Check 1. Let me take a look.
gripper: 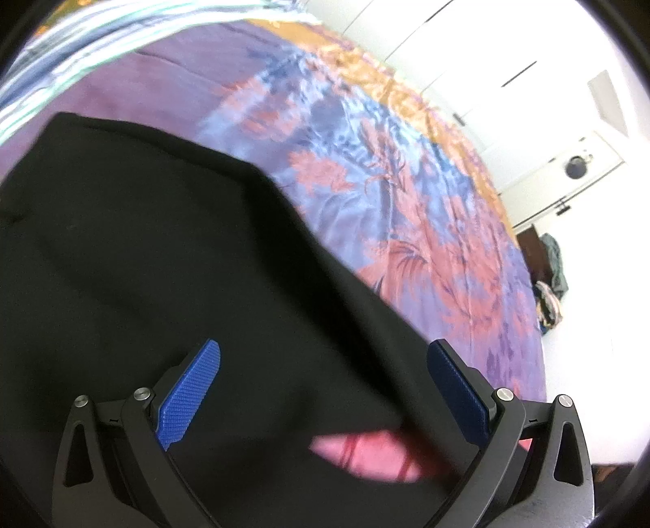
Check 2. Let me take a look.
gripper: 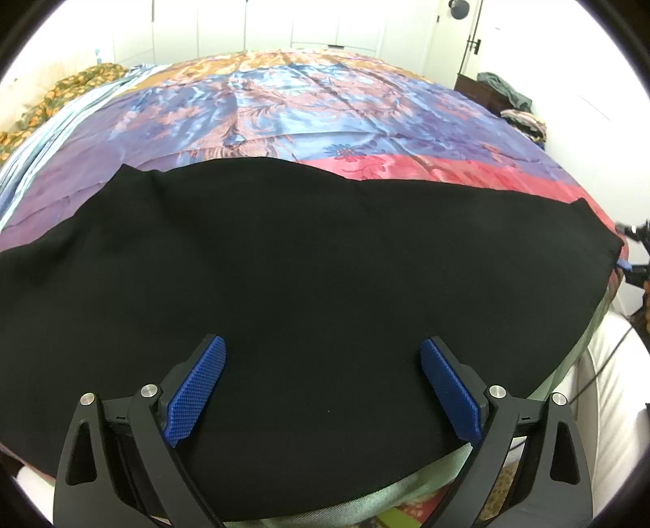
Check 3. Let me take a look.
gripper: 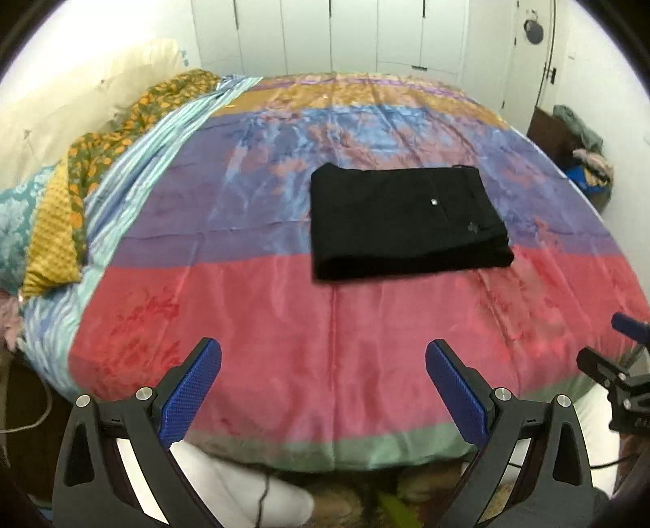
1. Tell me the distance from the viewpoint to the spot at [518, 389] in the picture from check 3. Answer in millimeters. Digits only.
196
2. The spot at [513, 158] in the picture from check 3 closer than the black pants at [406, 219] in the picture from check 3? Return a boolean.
false
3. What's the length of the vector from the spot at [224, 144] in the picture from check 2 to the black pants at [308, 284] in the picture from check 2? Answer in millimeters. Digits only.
224
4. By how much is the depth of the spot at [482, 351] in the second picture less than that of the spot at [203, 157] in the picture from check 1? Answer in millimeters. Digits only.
51
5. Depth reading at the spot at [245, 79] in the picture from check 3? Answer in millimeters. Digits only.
1146
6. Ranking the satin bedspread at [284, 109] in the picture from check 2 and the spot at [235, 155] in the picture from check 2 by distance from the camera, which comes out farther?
satin bedspread at [284, 109] in the picture from check 2
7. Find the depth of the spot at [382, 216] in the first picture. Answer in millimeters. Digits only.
286
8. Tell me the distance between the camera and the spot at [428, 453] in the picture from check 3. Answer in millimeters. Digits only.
193
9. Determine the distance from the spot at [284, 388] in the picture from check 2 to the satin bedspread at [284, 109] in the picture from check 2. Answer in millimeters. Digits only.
377
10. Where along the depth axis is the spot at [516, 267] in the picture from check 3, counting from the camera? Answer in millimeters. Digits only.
314
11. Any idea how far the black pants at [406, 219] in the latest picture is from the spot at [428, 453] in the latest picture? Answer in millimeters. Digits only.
303
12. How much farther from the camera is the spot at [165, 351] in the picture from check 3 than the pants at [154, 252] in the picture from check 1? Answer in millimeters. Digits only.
139
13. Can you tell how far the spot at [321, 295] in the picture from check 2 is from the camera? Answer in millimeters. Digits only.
127
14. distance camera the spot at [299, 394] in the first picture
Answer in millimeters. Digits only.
145
